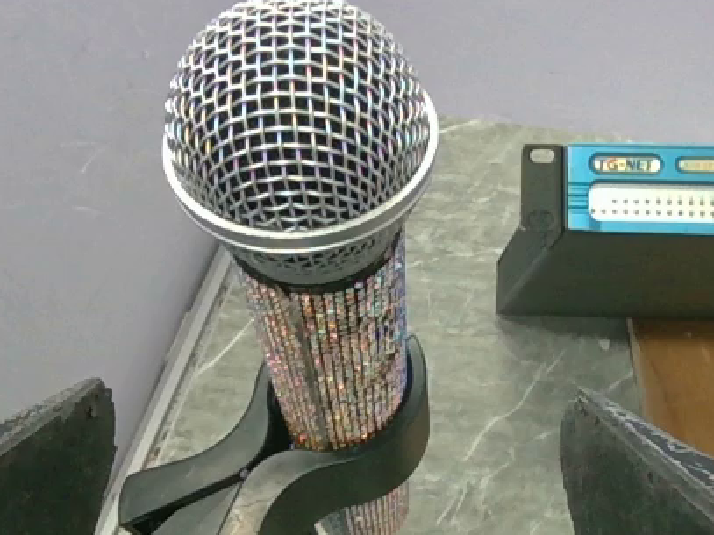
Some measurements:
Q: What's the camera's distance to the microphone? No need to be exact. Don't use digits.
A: Five inches
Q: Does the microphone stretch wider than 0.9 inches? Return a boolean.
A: True
